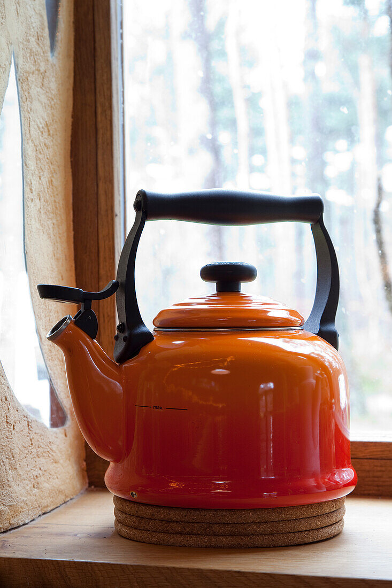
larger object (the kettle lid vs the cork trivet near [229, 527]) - the cork trivet
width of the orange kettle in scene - 9.3 inches
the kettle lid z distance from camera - 24.5 inches
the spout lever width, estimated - 1.0 inches
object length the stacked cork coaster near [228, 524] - 6.5 inches
